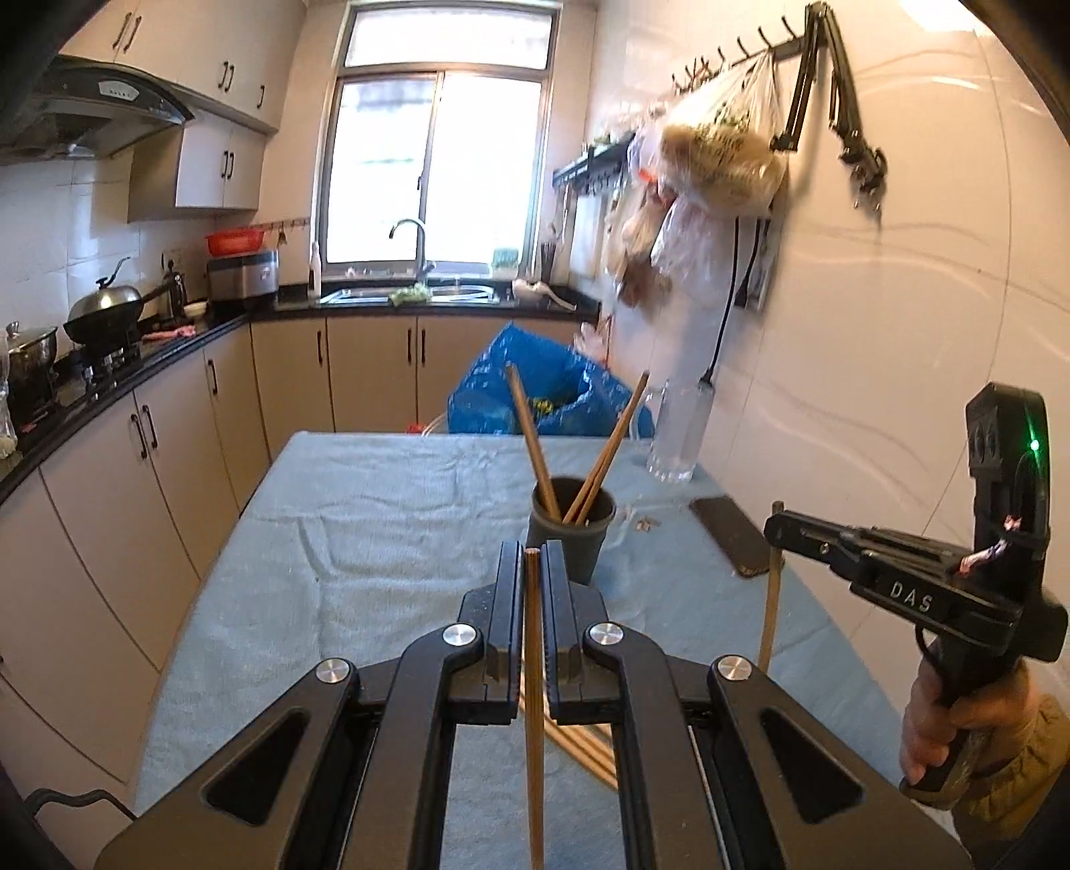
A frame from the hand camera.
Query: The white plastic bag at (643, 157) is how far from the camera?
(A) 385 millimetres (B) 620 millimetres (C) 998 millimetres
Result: B
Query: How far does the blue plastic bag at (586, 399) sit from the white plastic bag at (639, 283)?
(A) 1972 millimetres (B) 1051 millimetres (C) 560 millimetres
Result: C
